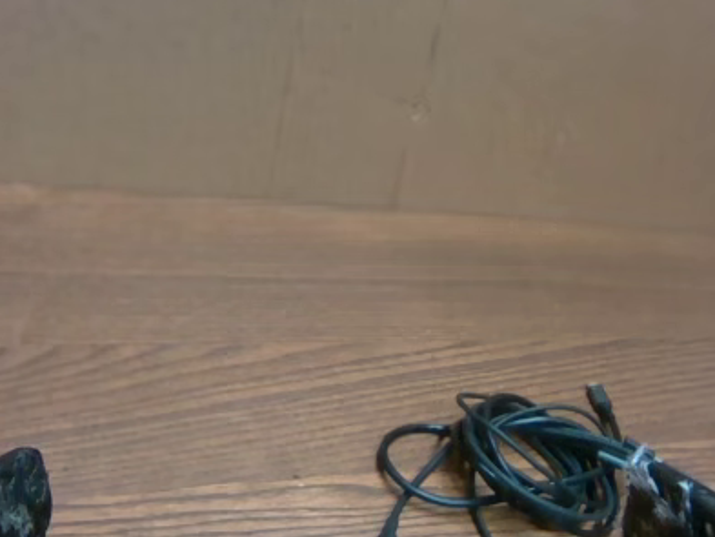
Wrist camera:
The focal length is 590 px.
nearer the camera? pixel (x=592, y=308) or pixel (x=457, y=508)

pixel (x=457, y=508)

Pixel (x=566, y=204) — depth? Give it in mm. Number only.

765

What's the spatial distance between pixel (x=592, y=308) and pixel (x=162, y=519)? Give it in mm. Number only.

438

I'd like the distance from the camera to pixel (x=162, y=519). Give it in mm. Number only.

276

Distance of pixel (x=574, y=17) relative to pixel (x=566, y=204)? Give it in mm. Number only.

228

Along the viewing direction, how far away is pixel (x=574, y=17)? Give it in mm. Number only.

642

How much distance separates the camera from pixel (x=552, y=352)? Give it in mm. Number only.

482

